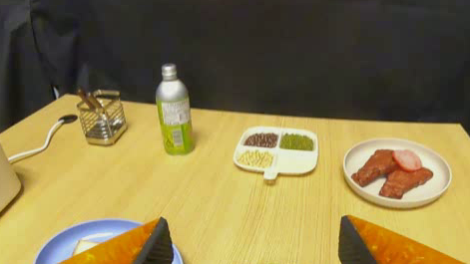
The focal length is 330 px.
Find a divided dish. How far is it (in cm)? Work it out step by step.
Position in the image: (276, 151)
Edge pixels: (234, 153), (318, 153)
Apparent span = 318 - 234 = 84 px
Actual span: about 16.6 cm
Depth = focal length * actual span / apparent span = 330 * 16.6 / 84 = 65.2 cm
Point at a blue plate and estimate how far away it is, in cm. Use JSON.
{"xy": [79, 241], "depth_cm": 36.1}
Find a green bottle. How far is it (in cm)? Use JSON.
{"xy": [174, 112], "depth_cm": 60.2}
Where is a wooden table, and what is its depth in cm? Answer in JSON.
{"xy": [209, 196], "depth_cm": 51.9}
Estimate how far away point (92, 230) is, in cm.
38.0
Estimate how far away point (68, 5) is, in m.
1.00
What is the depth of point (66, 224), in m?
0.41
